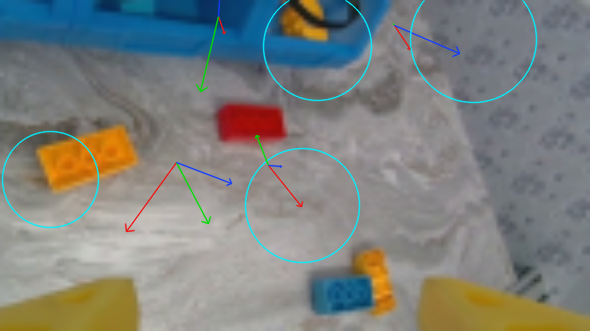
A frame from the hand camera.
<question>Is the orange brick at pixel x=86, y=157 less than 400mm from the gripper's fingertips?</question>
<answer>yes</answer>
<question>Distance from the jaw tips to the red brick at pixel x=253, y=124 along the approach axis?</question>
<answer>306mm</answer>
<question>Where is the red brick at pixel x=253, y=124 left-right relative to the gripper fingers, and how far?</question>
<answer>left 23mm</answer>
